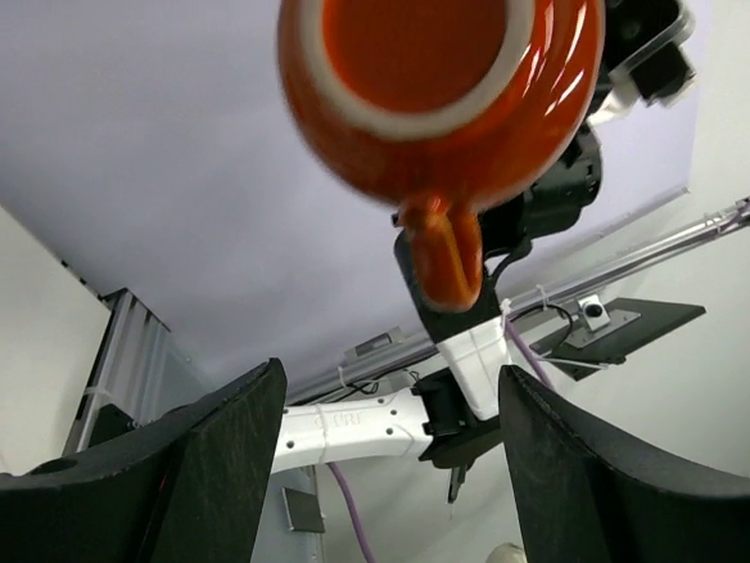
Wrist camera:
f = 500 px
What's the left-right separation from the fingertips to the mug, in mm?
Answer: 12mm right
